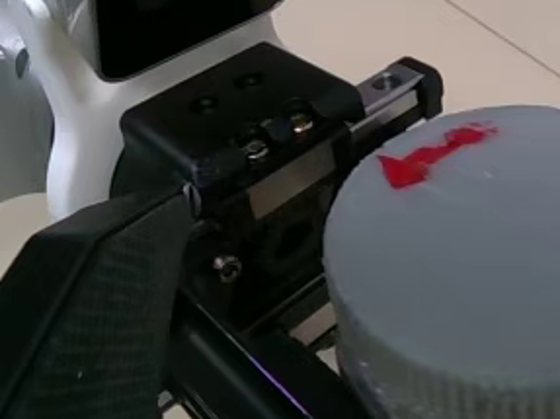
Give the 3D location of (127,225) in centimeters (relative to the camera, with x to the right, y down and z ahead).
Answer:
(-1.6, 0.1, 8.5)

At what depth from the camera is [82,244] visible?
79mm

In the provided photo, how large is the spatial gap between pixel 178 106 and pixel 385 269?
0.237 feet

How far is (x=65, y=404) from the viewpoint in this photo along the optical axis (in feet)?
0.231

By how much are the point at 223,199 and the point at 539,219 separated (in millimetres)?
59

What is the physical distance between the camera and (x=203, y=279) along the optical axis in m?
0.132

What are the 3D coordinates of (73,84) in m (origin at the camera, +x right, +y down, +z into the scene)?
(-0.039, -0.024, 0.150)

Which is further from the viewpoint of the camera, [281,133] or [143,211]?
[281,133]

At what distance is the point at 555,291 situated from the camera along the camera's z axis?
0.078m

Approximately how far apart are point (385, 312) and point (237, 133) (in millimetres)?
64

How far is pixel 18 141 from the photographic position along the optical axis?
0.202m

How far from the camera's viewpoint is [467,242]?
85 millimetres

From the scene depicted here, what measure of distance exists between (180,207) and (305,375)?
33 mm

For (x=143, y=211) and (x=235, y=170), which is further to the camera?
(x=235, y=170)

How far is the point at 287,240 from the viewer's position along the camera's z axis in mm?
144

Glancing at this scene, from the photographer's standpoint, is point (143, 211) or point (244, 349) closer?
point (143, 211)

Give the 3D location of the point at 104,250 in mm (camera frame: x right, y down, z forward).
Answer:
(-17, 4, 79)

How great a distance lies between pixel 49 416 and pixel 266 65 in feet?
0.318

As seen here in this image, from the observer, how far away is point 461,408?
0.245 ft

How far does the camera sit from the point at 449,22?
47.9 cm
